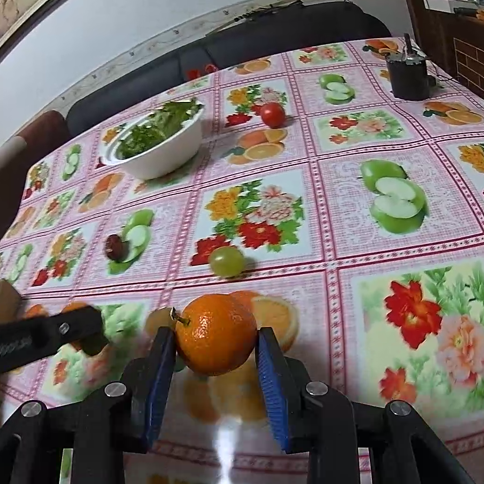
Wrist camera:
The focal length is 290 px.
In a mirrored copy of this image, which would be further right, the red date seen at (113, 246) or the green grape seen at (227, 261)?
the red date
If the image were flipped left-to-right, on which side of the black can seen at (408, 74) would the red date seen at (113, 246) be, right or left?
right
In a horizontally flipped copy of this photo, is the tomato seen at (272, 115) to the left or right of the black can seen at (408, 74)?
right
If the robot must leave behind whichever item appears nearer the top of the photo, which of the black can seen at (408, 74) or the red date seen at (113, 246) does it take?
the red date
